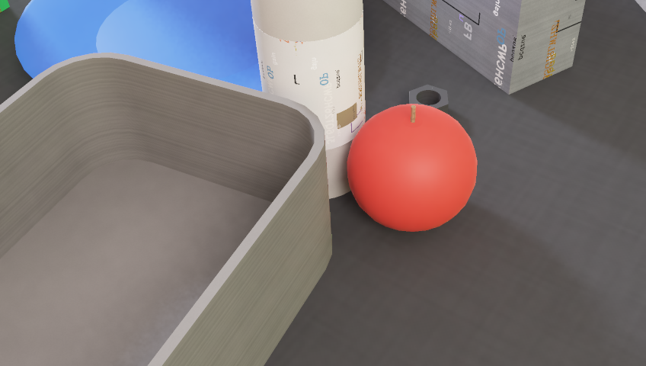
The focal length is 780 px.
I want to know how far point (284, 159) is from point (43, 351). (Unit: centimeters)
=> 16.5
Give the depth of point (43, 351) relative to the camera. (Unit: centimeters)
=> 40.5
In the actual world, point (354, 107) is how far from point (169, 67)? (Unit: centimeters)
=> 10.9
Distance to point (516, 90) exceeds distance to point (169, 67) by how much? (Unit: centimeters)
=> 10.0
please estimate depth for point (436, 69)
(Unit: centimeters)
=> 57.2
